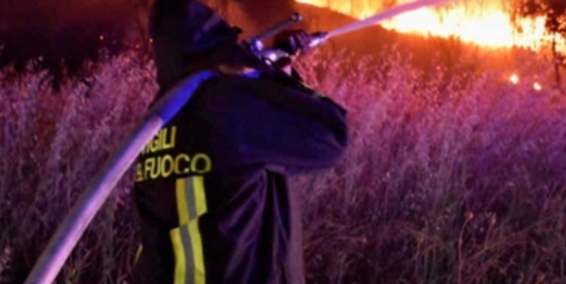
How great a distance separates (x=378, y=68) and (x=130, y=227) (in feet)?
8.88

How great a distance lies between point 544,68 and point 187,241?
546cm

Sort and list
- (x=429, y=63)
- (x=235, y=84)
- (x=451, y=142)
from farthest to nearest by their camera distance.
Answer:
(x=429, y=63)
(x=451, y=142)
(x=235, y=84)

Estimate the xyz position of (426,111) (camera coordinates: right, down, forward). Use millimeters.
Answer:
(890, -191, 5603)

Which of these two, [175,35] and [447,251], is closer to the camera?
[175,35]

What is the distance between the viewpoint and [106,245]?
12.2 feet

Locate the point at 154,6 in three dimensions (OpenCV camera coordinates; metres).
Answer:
(-0.34, -0.36, 2.45)

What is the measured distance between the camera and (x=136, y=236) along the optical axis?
12.8ft

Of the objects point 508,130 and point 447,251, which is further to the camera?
point 508,130

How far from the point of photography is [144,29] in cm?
1034

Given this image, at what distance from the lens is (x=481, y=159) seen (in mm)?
5241

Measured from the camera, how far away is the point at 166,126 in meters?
2.39

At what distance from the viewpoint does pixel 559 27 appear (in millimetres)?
9546

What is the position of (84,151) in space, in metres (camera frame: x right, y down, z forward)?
(-0.89, 0.04, 4.21)

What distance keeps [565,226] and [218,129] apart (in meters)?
2.69

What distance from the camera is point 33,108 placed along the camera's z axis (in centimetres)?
498

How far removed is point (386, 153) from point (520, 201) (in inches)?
30.1

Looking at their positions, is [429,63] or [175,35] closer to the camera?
[175,35]

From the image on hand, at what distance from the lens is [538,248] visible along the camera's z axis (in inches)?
165

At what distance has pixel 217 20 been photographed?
2378mm

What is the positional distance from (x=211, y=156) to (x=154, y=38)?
15.7 inches

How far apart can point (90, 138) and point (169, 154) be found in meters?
2.07

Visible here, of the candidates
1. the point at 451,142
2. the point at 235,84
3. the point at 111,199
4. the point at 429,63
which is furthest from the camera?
the point at 429,63
